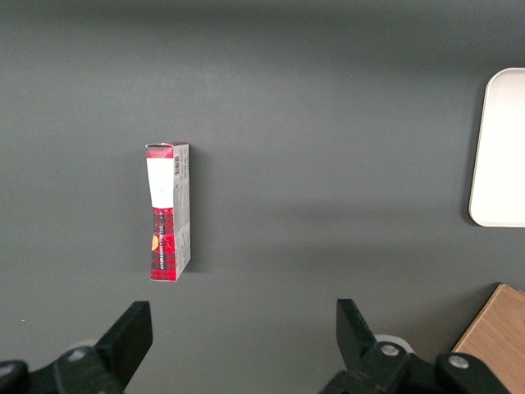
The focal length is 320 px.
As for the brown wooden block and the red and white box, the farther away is the brown wooden block.
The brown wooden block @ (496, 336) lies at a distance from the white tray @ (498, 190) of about 25.3 cm.
